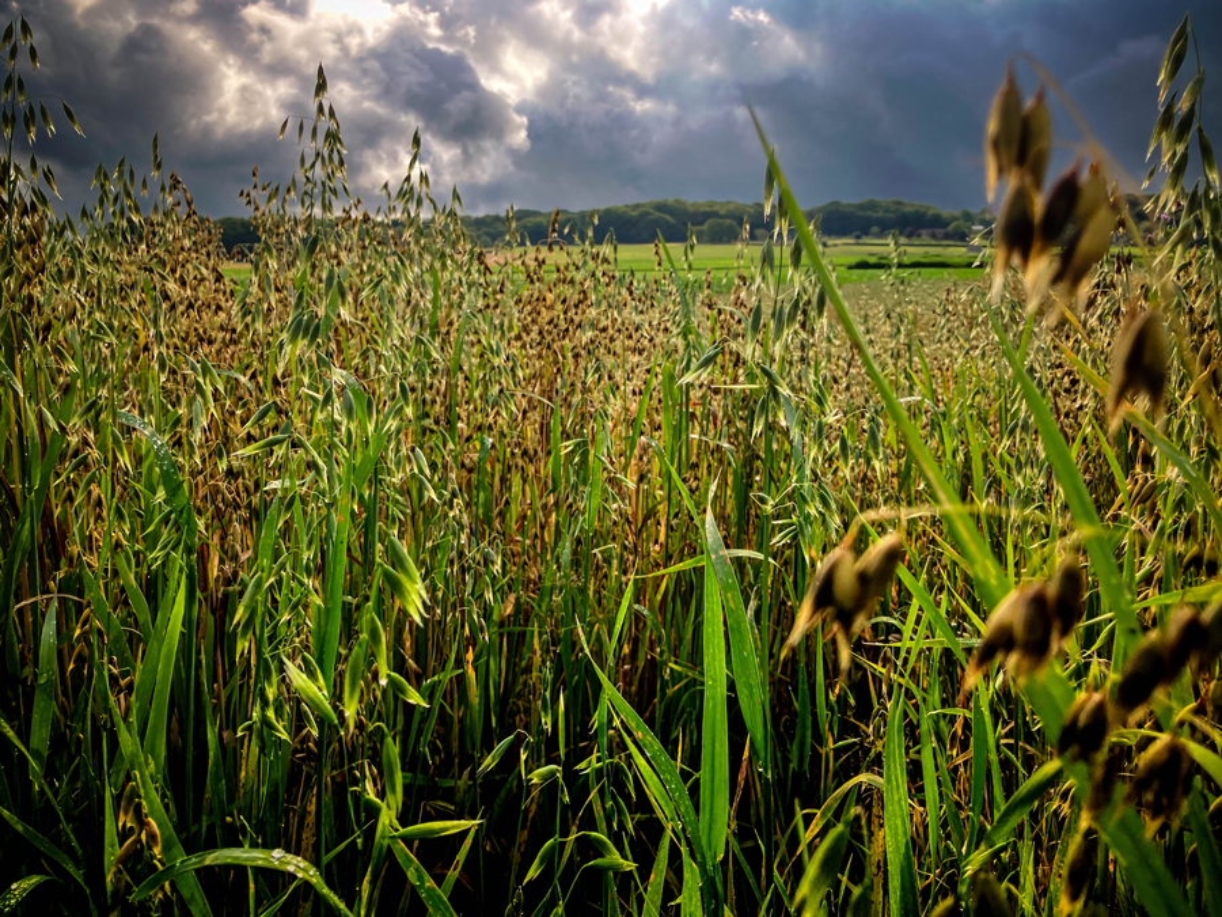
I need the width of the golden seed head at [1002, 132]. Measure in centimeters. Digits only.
0.7
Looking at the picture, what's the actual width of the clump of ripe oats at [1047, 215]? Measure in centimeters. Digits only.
2.2
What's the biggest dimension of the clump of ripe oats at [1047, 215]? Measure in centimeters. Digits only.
4.6
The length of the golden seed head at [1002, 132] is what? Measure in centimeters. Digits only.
2.6
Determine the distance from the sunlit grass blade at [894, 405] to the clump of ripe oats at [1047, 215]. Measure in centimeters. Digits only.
4.5
